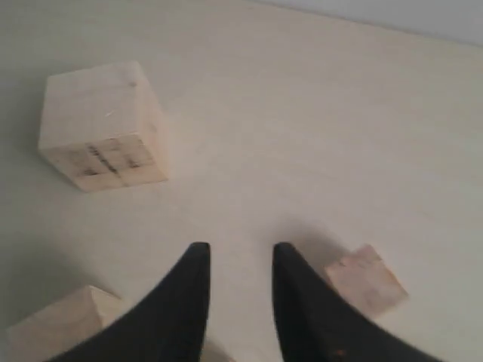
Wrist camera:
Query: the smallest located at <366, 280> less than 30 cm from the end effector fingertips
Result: yes
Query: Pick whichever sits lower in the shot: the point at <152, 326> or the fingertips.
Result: the point at <152, 326>
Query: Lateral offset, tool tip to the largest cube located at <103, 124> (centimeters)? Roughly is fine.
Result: 10 cm left
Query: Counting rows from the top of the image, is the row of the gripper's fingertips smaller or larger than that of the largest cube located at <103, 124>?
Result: larger
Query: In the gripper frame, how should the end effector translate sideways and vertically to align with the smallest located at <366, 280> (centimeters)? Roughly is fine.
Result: 8 cm right / 9 cm down
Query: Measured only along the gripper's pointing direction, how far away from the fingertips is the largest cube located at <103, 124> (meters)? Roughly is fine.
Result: 0.18 m
